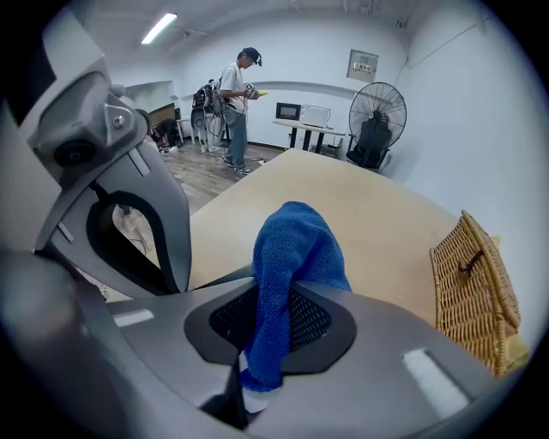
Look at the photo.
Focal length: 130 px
The camera sees the cloth @ (297, 243) at a depth of 10.0 centimetres.
In the real scene, the cloth @ (297, 243) and the fan @ (377, 125) are separated by 201.9 centimetres, point to point.
From the camera's viewpoint, the closer of the surface at (267, 212) and the fan @ (377, 125) is the surface at (267, 212).
From where the picture was taken, the surface at (280, 205) is about 21.0 centimetres away.
The distance between the lens and the surface at (210, 189) is 154.0 centimetres.
